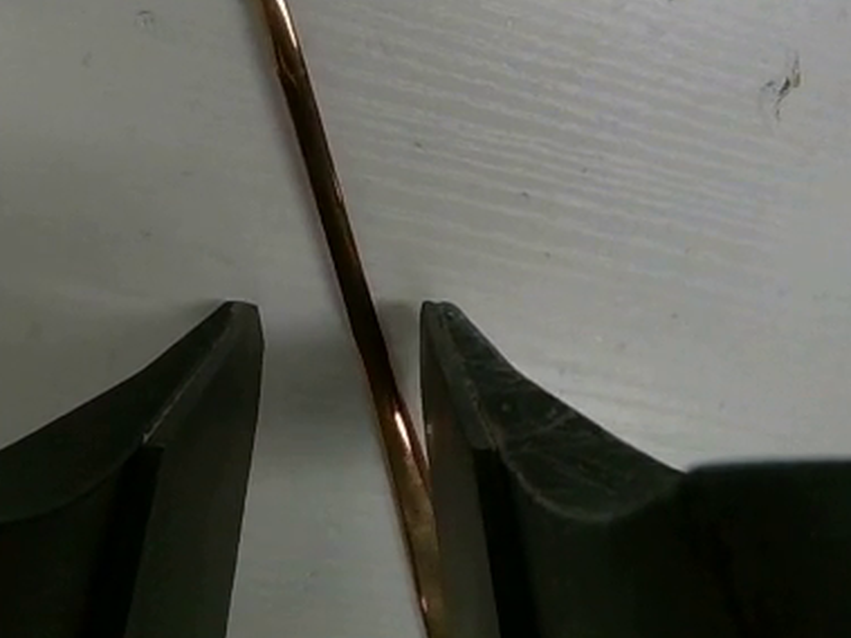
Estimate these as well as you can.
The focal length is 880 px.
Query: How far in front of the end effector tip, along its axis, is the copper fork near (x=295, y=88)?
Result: 0.9in.
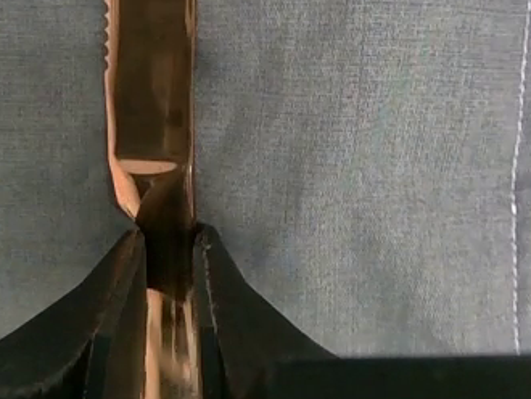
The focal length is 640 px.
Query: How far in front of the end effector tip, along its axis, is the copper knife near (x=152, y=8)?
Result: 0.9in.
